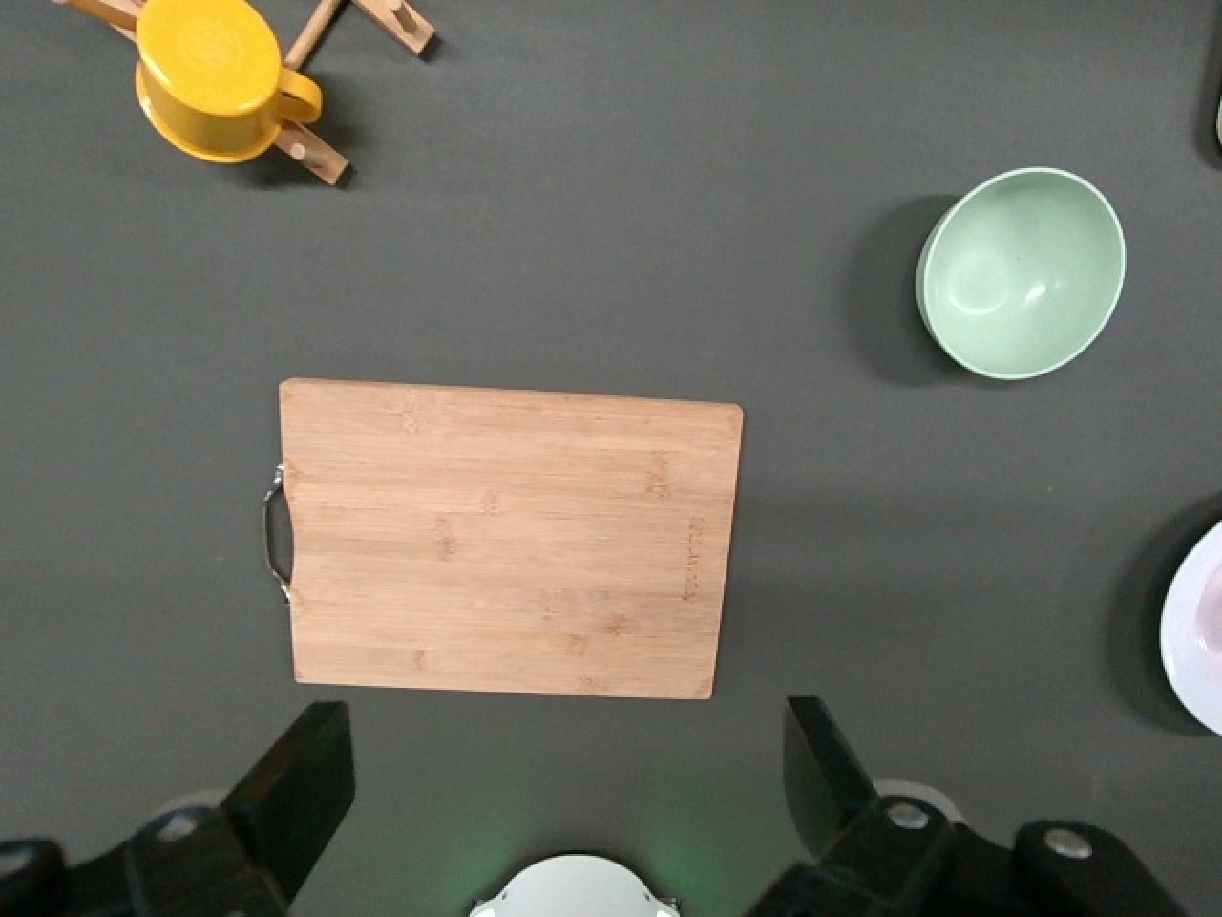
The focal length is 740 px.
Query: For the longest reach from an image edge to the plate at pixel (1190, 639), should the arm enter from the left or right edge?
Result: left
Query: To push the green bowl at pixel (1020, 272) off the nearer of the photo's left and right edges, which side of it do I poke, left or right?
Result: left
Query: Going by the picture, should the plate at pixel (1190, 639) be shifted right or left to make it more off-centre?
Result: right
